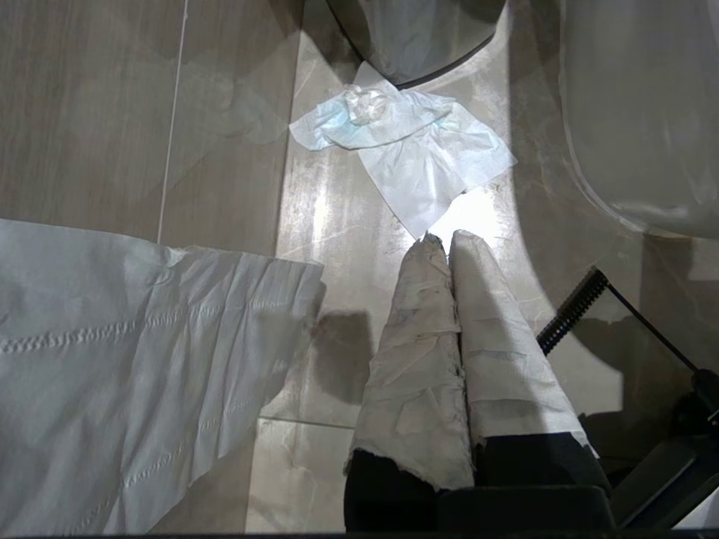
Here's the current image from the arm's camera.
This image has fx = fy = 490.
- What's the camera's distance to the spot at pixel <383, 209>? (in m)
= 0.624
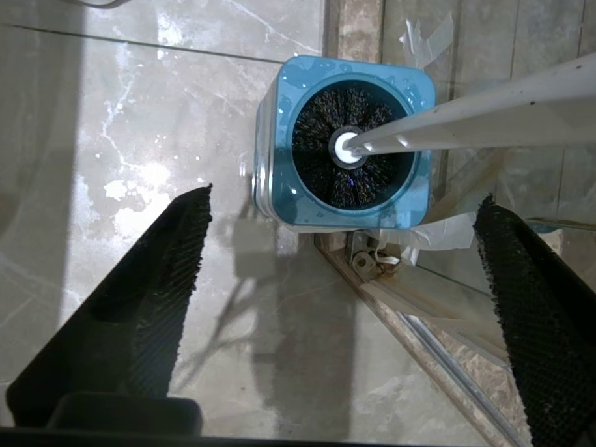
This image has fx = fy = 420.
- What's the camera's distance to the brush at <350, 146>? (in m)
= 0.256
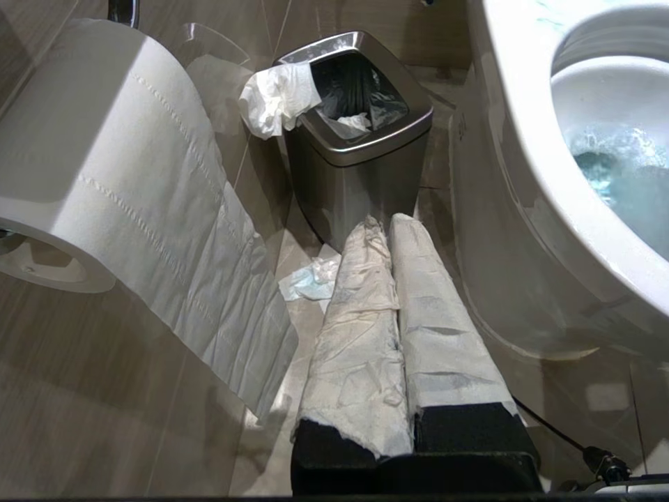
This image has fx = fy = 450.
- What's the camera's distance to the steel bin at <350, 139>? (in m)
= 0.622
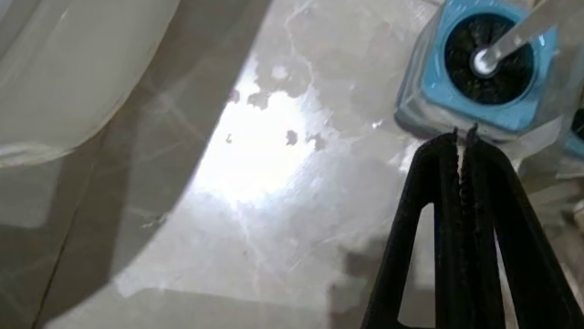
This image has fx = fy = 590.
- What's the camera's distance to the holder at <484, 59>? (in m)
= 0.471
